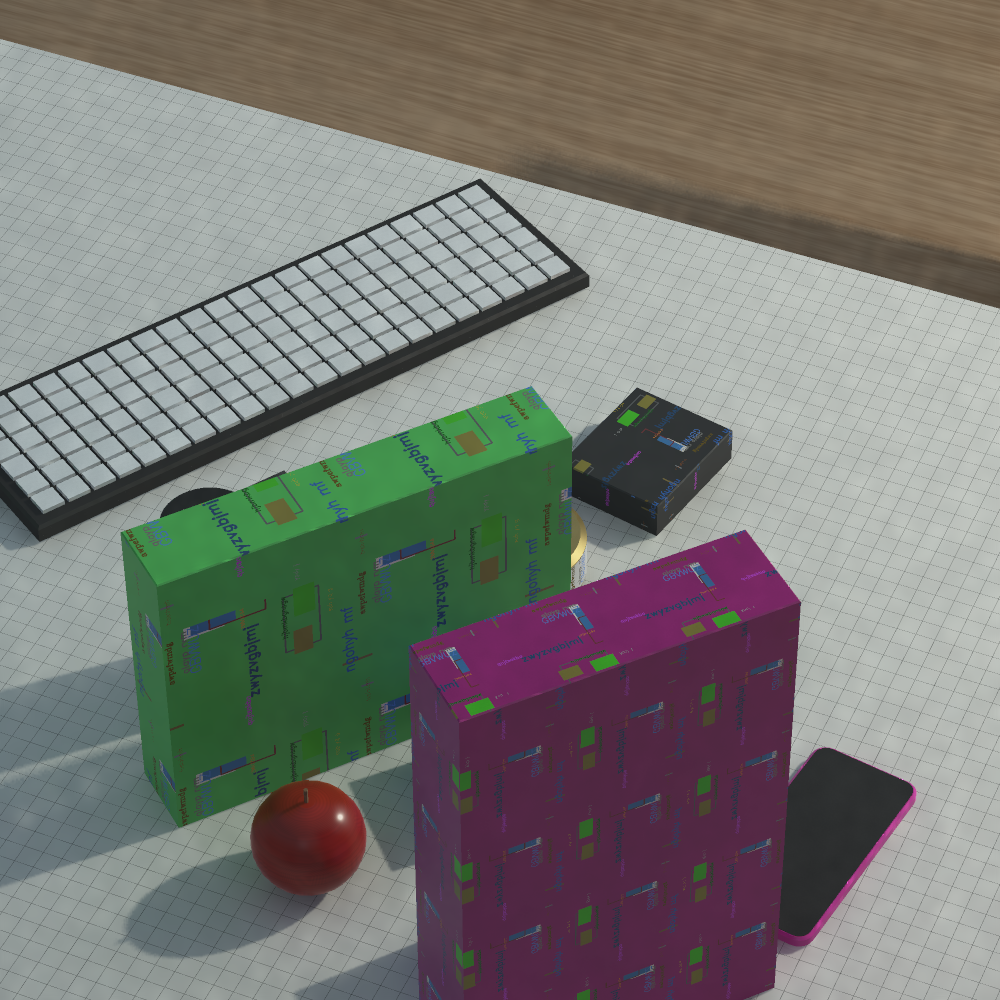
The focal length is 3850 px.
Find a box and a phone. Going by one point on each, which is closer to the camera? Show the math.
Box: pixel (608, 786), depth: about 200.4 cm
Phone: pixel (833, 835), depth: about 226.4 cm
Comparison: 200.4 < 226.4
Closer to the camera: box
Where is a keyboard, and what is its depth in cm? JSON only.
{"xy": [270, 354], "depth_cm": 256.5}
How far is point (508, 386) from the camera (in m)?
2.57
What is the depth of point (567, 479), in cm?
225.3
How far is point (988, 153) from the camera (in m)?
3.91
